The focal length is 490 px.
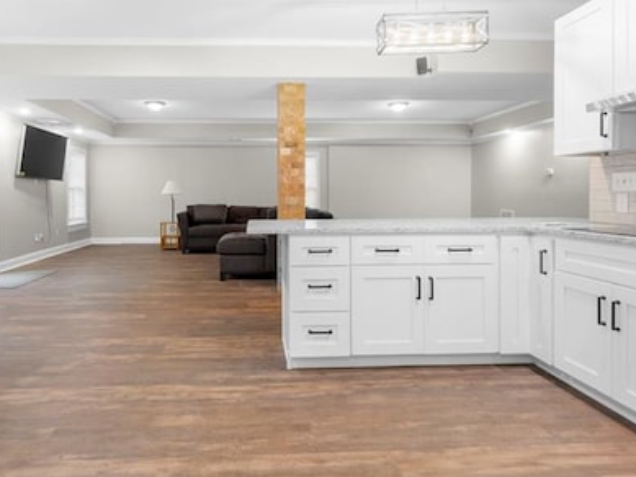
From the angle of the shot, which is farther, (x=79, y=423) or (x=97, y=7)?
(x=97, y=7)

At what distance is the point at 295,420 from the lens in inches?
93.6

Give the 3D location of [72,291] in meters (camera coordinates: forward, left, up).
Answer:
(5.18, 2.73, -0.59)

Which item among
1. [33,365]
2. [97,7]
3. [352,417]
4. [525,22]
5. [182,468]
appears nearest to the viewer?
[182,468]

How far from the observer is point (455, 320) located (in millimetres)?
3119

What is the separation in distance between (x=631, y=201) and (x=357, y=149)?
7767 millimetres

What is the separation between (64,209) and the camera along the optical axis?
8.67 metres

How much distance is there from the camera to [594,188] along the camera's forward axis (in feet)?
11.0

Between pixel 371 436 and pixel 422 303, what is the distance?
104 centimetres

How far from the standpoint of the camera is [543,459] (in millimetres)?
2128

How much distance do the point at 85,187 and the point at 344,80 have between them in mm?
6968

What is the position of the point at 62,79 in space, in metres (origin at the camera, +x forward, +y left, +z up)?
(4.65, 2.61, 1.63)

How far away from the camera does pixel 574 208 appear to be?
755 cm

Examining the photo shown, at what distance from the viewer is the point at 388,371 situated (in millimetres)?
3058

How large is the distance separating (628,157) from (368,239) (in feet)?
5.25

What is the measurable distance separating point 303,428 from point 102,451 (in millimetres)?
887

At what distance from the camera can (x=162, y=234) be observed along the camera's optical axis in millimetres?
9442

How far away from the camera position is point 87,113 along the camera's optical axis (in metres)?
7.75

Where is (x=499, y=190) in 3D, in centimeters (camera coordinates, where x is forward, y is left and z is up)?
(964, -341, 94)

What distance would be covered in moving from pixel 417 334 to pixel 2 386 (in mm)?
2456

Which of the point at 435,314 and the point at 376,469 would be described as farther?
the point at 435,314

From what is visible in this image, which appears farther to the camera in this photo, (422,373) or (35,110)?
(35,110)

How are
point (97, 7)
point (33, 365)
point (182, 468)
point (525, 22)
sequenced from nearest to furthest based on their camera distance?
1. point (182, 468)
2. point (33, 365)
3. point (97, 7)
4. point (525, 22)
